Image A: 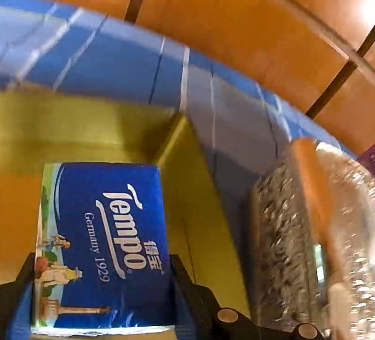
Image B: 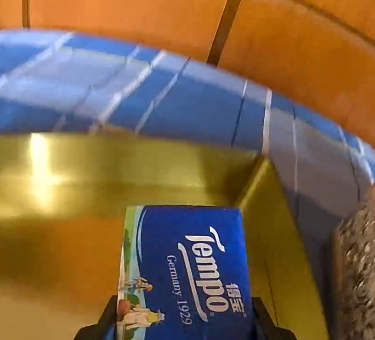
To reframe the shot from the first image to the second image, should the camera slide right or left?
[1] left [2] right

1

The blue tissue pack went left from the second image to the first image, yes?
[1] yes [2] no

1

